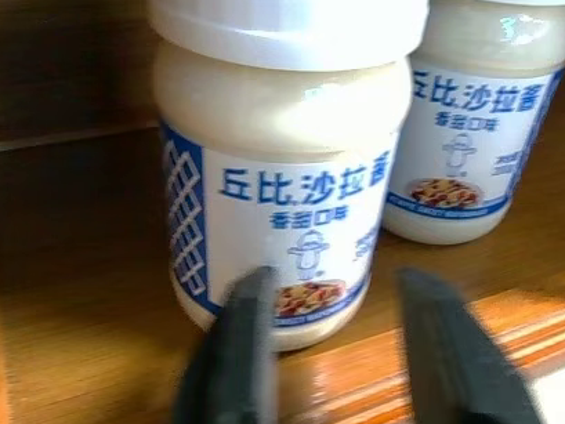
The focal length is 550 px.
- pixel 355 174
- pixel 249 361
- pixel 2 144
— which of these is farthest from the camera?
pixel 2 144

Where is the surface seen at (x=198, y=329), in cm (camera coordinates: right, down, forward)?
(-2.4, 3.4, 15.3)

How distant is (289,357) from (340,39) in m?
0.09

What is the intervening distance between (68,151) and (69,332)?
0.315ft

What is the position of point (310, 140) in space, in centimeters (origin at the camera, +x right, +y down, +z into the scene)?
(0.5, -1.4, 10.7)

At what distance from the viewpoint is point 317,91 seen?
10.5cm

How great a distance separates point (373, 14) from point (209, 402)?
0.07 metres

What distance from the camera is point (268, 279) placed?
11.8 cm

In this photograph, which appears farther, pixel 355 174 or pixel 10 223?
pixel 10 223

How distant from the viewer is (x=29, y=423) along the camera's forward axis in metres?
0.13

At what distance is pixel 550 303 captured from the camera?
0.547 ft

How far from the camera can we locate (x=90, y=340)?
0.488ft

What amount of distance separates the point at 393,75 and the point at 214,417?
0.251 ft

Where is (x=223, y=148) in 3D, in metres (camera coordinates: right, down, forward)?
(-0.012, -0.012, 0.110)

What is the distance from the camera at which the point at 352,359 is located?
146mm

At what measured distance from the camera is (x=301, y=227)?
0.12 m

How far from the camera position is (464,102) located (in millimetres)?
154

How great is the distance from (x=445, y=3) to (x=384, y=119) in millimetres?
54

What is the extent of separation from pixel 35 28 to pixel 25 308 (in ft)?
0.35

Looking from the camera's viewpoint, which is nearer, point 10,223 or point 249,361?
point 249,361

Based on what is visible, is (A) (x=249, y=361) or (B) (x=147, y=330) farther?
(B) (x=147, y=330)

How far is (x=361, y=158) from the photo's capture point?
11.5 cm

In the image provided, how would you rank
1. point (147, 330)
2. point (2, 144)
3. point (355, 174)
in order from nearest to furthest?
1. point (355, 174)
2. point (147, 330)
3. point (2, 144)
